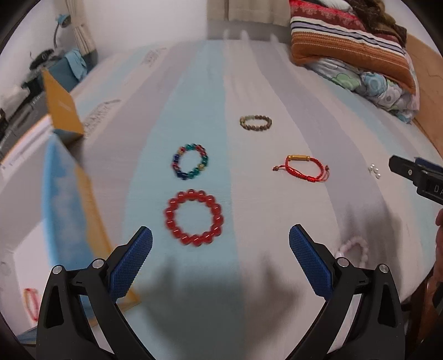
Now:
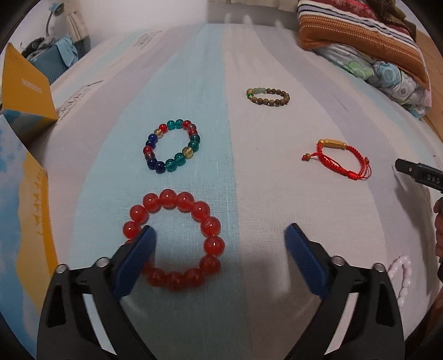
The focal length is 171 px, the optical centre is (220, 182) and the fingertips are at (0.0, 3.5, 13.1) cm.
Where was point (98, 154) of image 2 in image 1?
[137, 167]
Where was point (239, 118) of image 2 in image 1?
[233, 142]
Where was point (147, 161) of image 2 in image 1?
[175, 172]
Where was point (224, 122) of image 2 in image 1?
[224, 145]
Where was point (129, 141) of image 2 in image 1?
[158, 157]
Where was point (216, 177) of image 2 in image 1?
[219, 182]
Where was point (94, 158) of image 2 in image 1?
[134, 169]
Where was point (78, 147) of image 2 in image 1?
[116, 160]
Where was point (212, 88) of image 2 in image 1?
[215, 116]
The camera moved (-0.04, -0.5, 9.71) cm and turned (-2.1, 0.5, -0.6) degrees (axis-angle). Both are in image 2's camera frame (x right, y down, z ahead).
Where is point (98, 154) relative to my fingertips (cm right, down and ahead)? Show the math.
Match in image 1: (137, 167)
Lens distortion: too large to triangulate
Depth by eye ≈ 15.5 cm
Right of the camera ≈ -13.6 cm
Down from the camera ≈ -3.1 cm
Offset = (right, down, depth) − fingertips = (-13.6, -3.1, 15.5) − (0.0, 3.5, 13.1) = (-13.6, -6.6, 2.4) cm
Would closing now pinch that exact spot? no
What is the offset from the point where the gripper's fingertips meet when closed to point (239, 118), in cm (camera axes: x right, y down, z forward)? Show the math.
Match in image 1: (233, 142)
Lens distortion: too large to triangulate
Depth by eye ≈ 18.4 cm
Right of the camera ≈ 2.2 cm
Down from the camera ≈ -7.2 cm
Offset = (right, down, depth) − fingertips = (2.2, -7.2, 18.4) − (0.0, 3.5, 13.1) = (2.2, -10.7, 5.3) cm
Would closing now pinch that exact spot? no
